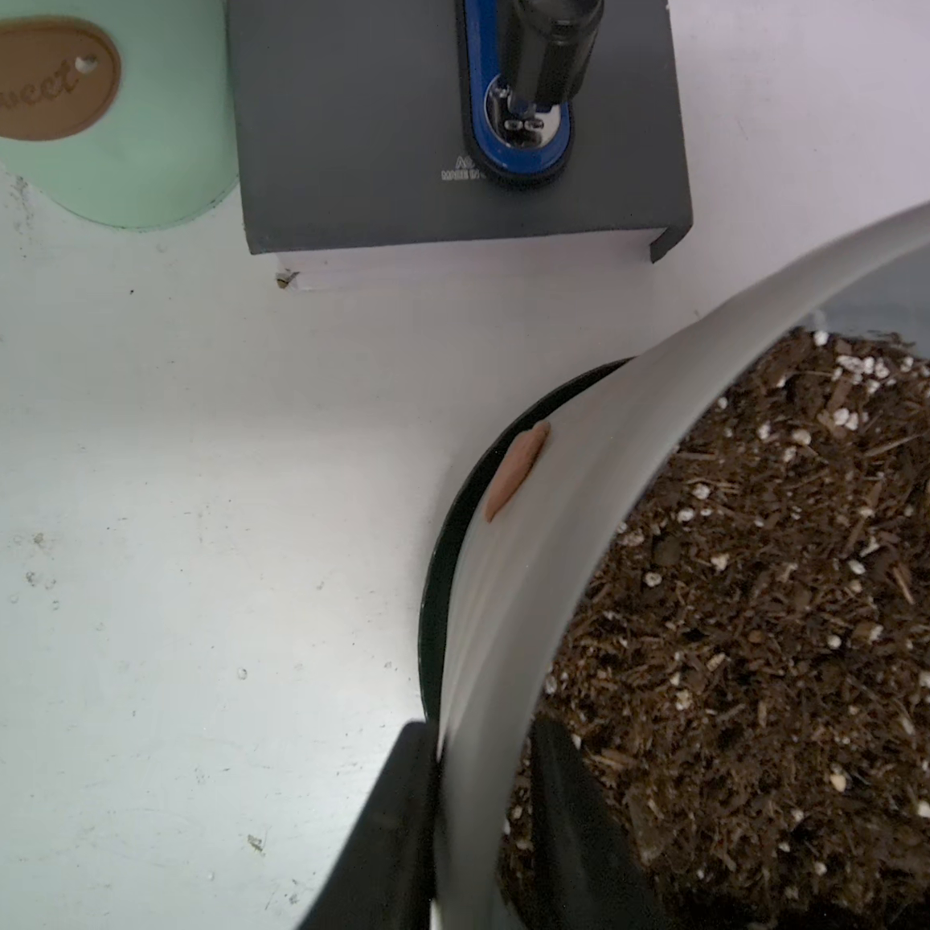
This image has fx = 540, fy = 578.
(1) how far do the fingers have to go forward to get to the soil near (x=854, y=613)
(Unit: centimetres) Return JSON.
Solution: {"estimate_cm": 4.3}
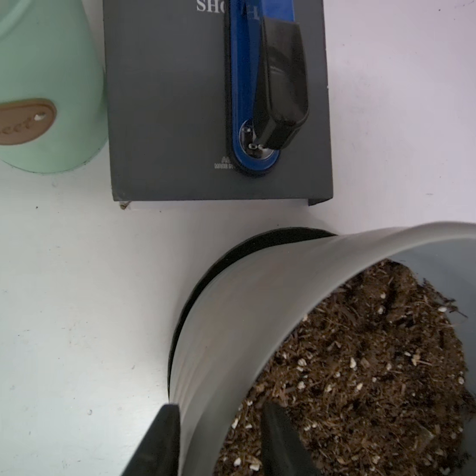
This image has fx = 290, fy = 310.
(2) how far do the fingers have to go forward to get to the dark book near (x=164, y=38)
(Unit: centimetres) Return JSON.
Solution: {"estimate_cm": 18.7}
